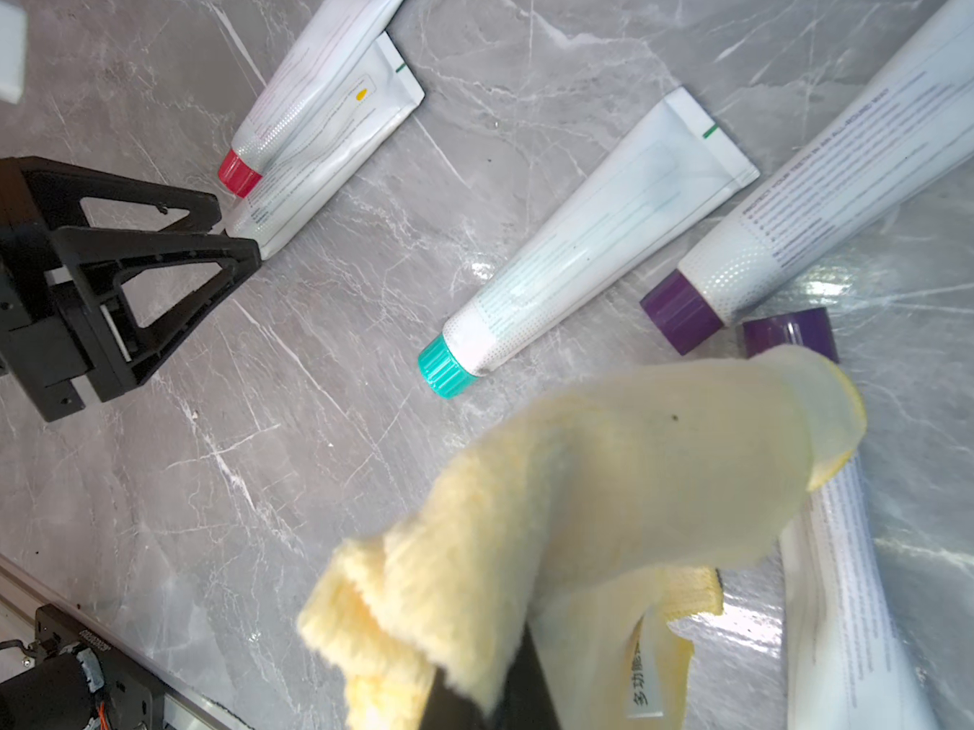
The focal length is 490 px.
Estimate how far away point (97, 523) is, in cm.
43.2
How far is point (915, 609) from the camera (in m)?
0.172
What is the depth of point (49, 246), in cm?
19.2
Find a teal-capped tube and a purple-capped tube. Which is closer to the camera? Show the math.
Teal-capped tube: at (585, 246), depth ≈ 20.8 cm
Purple-capped tube: at (845, 635), depth ≈ 15.9 cm
Depths: 15.9 < 20.8
Closer: purple-capped tube
